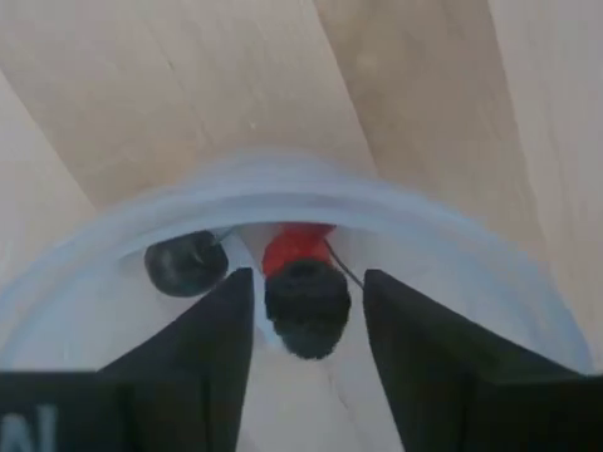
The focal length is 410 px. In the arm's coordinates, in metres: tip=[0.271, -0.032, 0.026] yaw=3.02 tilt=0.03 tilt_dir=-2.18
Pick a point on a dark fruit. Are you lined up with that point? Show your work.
Dark fruit: at (305, 308)
Where the gripper would land: (315, 294)
Gap right in the image ≈ -0.003 m
Gap up in the image ≈ -0.001 m
Image right, in the arm's axes = (cos(yaw), sin(yaw)) = (cos(3.02), sin(3.02)) = (-0.993, 0.121)
Image up, in the arm's axes = (-sin(yaw), cos(yaw)) = (-0.121, -0.993)
Move = gap right × image right + gap up × image up = -0.003 × (-0.993, 0.121) + (-0.001) × (-0.121, -0.993) = (0.003, 0.001) m
Goal = tip + move = (0.271, -0.032) + (0.003, 0.001) = (0.274, -0.031) m
Length of the move = √(0.003² + 0.001²) = 0.003 m
Lined up (within 0.02 m)? 0.003 < 0.02, so yes
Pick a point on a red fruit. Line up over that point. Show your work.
Red fruit: at (299, 246)
Where the gripper would land: (315, 294)
Gap right in the image ≈ -0.003 m
Gap up in the image ≈ 0.005 m
Image right, in the arm's axes = (cos(yaw), sin(yaw)) = (cos(3.02), sin(3.02)) = (-0.993, 0.121)
Image up, in the arm's axes = (-sin(yaw), cos(yaw)) = (-0.121, -0.993)
Move = gap right × image right + gap up × image up = -0.003 × (-0.993, 0.121) + 0.005 × (-0.121, -0.993) = (0.002, -0.005) m
Goal = tip + move = (0.271, -0.032) + (0.002, -0.005) = (0.273, -0.037) m
Length of the move = √(0.002² + (-0.005)²) = 0.005 m
Already lined up (within 0.02 m)? 0.005 < 0.02, so yes
